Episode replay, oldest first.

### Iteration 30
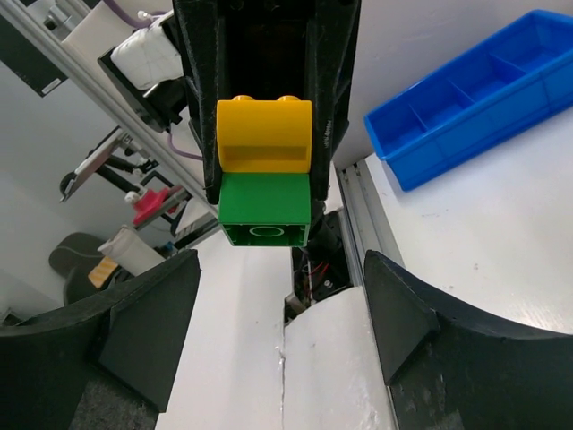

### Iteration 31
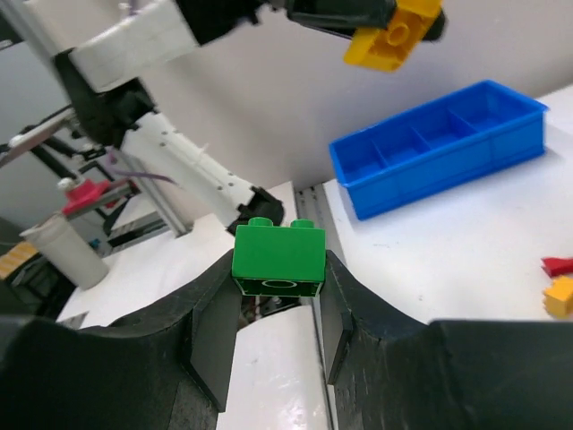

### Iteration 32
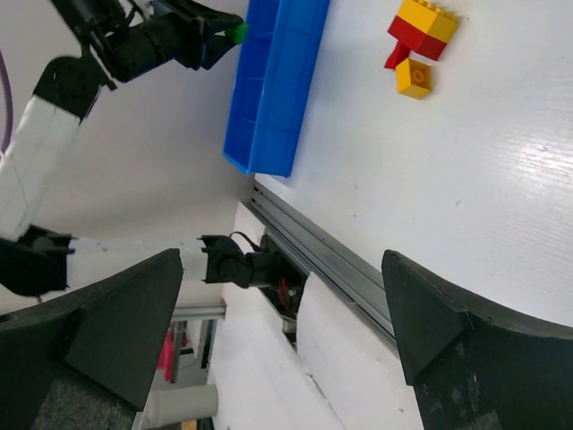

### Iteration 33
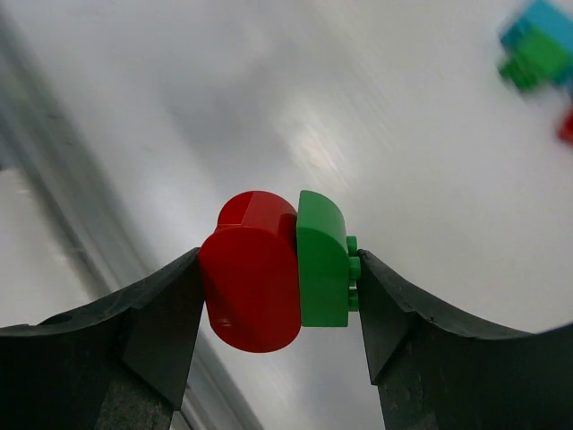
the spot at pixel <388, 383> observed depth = 3.8 inches.
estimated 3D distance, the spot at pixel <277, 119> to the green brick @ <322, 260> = 7.5 inches.
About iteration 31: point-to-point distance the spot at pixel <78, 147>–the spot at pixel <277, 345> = 47.7 inches.
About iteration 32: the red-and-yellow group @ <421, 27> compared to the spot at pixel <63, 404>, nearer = The spot at pixel <63, 404>.
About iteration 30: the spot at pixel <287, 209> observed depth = 4.7 inches.
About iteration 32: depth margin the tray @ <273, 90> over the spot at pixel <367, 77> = 4.6 inches.
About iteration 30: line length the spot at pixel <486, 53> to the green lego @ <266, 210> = 27.8 inches.
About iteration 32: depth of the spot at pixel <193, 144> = 31.8 inches.
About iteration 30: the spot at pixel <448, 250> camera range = 18.9 inches.
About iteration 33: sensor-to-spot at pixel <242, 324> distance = 5.7 inches.
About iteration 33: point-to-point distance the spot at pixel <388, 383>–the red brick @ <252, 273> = 2.4 inches.
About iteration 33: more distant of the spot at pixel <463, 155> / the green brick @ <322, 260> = The spot at pixel <463, 155>.
